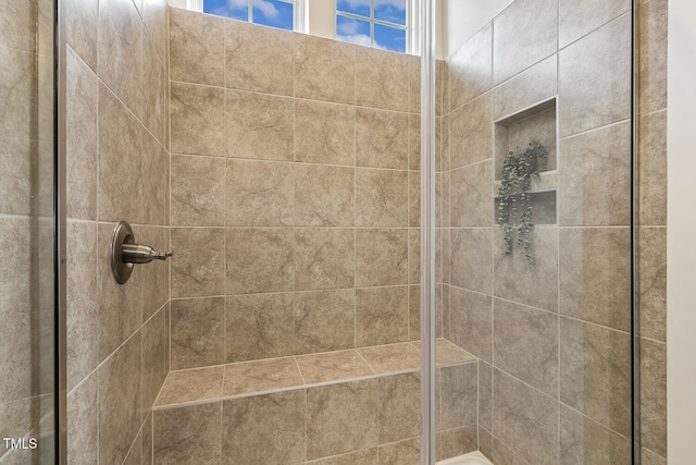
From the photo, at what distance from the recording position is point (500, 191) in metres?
0.67

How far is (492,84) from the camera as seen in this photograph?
67cm

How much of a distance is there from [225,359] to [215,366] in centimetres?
5

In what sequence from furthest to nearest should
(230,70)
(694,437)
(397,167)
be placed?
1. (397,167)
2. (230,70)
3. (694,437)

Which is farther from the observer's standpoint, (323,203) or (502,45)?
(323,203)

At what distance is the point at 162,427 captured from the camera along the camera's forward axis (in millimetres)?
1057

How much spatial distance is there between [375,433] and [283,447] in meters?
0.41

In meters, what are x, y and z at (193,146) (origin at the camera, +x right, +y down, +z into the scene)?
(-0.74, -0.41, 1.38)

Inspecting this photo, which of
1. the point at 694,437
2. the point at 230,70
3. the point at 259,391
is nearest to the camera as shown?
the point at 694,437

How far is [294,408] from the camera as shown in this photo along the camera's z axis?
47.2 inches

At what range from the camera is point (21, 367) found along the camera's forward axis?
1.23 feet

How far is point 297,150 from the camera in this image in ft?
5.00

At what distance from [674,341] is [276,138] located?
155 centimetres

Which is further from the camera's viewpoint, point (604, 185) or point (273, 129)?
point (273, 129)

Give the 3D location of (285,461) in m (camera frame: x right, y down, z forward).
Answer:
(-0.26, 0.94, 1.19)

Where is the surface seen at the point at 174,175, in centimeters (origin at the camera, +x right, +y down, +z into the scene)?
(-81, -27, 136)

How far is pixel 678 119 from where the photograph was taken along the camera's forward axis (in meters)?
0.59

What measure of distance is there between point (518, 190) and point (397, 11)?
1575 millimetres

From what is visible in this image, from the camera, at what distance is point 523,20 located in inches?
25.5

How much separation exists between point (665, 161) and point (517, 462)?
0.74 metres

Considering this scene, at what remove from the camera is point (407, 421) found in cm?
134

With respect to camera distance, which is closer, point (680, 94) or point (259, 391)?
point (680, 94)

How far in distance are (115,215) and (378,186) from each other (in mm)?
1230
